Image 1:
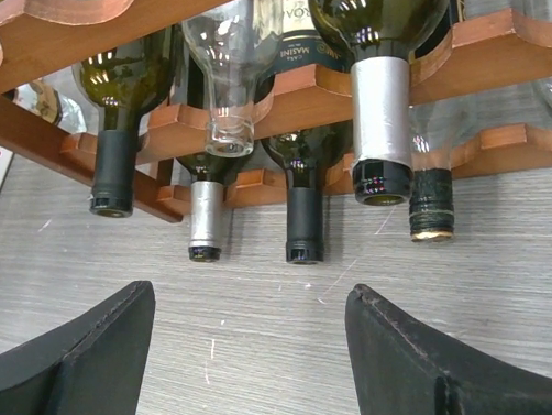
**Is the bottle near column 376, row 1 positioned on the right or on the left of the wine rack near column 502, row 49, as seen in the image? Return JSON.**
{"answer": "left"}

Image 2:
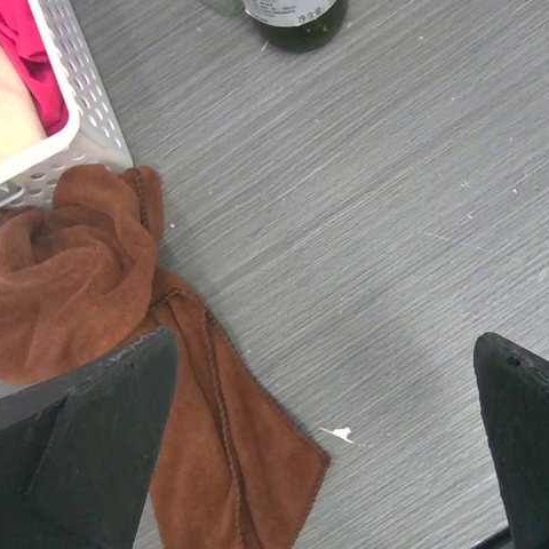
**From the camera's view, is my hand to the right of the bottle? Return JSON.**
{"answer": true}

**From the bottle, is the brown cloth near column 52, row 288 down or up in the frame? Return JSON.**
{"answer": "down"}

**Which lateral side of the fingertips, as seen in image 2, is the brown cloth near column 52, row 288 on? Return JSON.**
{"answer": "left"}

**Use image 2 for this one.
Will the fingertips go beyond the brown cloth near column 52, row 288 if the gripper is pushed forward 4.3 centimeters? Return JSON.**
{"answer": false}

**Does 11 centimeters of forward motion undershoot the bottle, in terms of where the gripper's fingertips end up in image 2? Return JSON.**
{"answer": true}

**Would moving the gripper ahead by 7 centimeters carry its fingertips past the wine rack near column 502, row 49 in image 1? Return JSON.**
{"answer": false}

